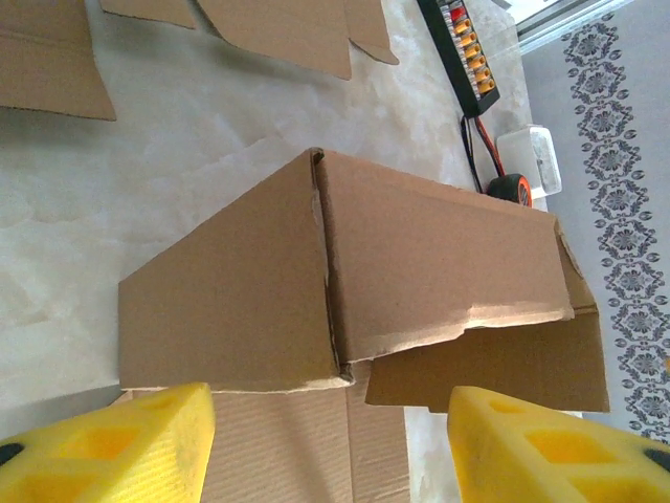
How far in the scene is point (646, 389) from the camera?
57.8 cm

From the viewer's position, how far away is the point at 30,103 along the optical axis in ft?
0.542

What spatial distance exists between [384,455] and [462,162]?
0.303 metres

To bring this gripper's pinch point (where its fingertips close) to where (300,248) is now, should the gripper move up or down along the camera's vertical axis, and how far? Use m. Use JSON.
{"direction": "up", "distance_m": 0.036}

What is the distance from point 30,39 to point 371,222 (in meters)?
0.194

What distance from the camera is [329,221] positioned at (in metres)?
0.094

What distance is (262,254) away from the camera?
4.37 inches

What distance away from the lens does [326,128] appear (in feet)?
1.024

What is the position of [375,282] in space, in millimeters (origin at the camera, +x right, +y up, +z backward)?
(11, -7, -99)

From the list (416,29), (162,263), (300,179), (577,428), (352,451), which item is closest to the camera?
(577,428)

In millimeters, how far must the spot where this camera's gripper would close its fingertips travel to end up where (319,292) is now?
26

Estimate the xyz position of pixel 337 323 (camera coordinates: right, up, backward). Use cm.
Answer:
(0.2, -1.5, -9.0)

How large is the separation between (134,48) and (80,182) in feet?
0.272

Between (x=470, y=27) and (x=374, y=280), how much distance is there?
1.553 ft

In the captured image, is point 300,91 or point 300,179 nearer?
point 300,179

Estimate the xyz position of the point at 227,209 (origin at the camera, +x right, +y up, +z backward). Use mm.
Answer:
(-31, 14, -127)

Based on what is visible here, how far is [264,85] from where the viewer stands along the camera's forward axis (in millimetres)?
278

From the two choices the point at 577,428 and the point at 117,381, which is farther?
the point at 117,381

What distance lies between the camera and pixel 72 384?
0.182 metres

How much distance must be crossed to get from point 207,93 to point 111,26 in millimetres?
58

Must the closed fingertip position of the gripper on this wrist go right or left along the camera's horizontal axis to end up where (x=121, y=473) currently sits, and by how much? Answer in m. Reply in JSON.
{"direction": "left", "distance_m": 0.030}

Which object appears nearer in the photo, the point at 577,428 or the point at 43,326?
the point at 577,428

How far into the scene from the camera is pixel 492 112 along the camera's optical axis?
1.689 feet

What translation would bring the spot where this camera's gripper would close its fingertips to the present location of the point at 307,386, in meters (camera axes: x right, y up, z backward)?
(-0.006, 0.003, -0.003)

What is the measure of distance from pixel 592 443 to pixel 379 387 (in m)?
0.215

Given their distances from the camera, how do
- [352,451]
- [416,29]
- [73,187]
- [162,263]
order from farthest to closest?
[416,29] → [352,451] → [73,187] → [162,263]

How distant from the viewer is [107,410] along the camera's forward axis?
7.7 cm
